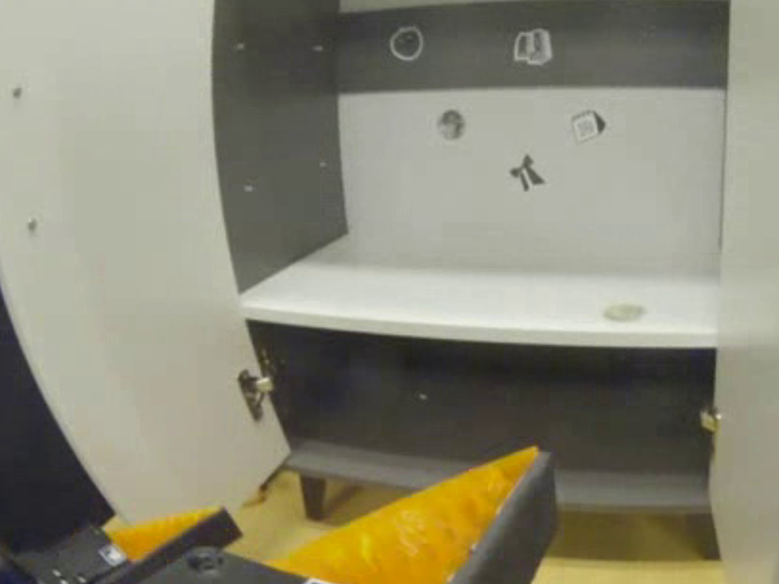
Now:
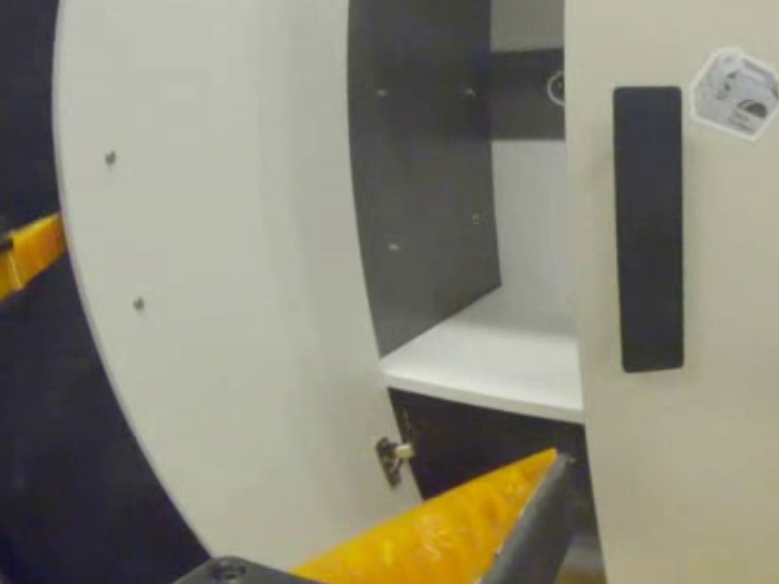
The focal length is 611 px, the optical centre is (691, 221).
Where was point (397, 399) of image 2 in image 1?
[256, 331]
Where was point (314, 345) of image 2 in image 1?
[182, 282]
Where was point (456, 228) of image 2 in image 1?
[306, 174]
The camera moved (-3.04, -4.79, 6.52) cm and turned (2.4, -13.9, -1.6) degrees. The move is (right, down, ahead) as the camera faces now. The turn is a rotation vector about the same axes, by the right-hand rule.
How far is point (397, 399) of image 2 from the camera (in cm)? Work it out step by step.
Same point in image 1: (256, 331)
Lens distortion: too large to triangulate
Depth by eye ≈ 51.6 cm
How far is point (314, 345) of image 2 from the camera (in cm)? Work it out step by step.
Same point in image 1: (182, 282)
Lens distortion: too large to triangulate
Depth by eye ≈ 41.6 cm
